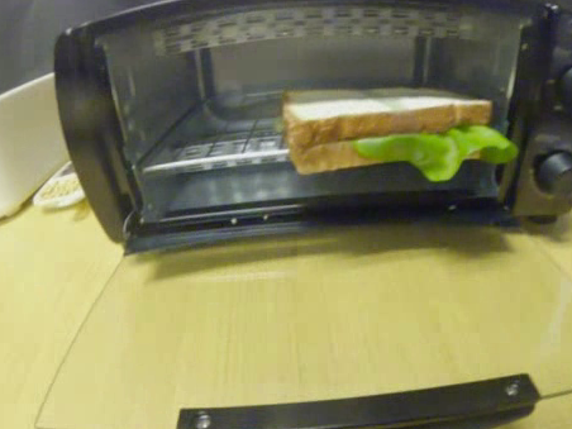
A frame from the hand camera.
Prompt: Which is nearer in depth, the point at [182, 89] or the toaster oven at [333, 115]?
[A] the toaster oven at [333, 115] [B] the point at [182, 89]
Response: A

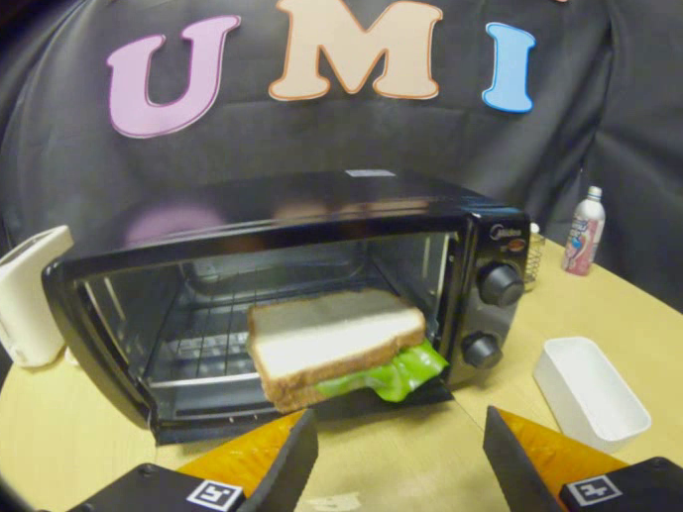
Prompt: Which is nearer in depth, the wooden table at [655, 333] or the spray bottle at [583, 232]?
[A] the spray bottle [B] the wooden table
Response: B

